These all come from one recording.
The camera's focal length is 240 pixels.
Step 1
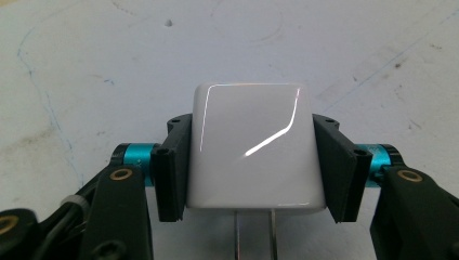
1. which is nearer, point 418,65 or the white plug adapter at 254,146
The white plug adapter at 254,146.
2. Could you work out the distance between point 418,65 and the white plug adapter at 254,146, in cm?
13.6 cm.
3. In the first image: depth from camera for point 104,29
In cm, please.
16.5 cm.
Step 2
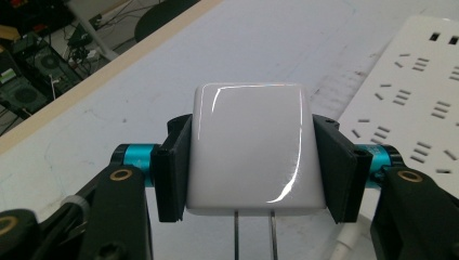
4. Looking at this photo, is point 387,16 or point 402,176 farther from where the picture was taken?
Point 387,16.
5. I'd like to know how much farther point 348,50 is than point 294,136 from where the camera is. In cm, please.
18.0 cm.
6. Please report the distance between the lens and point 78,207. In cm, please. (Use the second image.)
6.6 cm.
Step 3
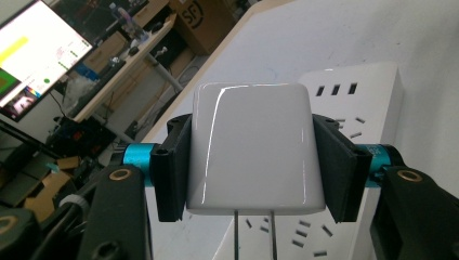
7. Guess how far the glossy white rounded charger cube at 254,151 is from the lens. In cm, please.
8.7 cm.
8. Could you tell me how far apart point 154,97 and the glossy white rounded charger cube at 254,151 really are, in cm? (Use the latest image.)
243.5 cm.
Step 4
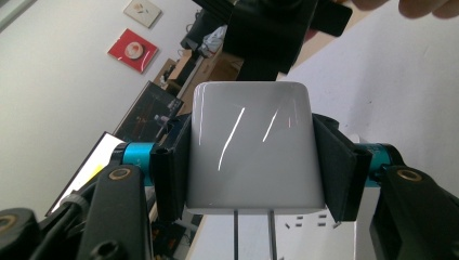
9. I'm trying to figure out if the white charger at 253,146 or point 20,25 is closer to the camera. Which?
The white charger at 253,146.
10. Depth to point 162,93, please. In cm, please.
195.4 cm.
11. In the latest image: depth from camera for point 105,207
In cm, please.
5.5 cm.
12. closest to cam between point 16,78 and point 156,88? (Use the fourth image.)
Point 156,88.
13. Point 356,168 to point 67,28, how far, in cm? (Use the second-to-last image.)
184.0 cm.
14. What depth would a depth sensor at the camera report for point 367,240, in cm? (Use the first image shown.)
10.2 cm.
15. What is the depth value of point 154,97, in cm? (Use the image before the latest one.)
237.6 cm.
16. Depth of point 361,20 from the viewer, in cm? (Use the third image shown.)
30.0 cm.
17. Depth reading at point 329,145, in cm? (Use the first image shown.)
7.3 cm.
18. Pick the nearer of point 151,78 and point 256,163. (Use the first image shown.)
Point 256,163.
